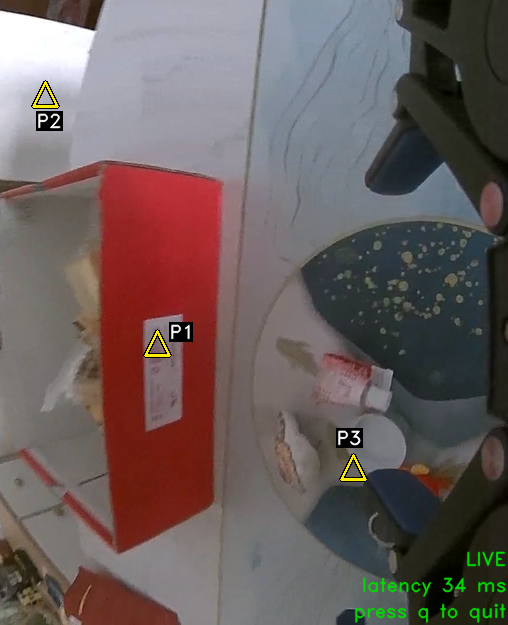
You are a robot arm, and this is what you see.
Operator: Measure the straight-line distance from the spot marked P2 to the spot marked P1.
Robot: ~1.085 meters
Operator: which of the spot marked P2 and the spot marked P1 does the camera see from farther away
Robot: the spot marked P2
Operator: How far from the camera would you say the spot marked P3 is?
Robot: ~0.266 meters
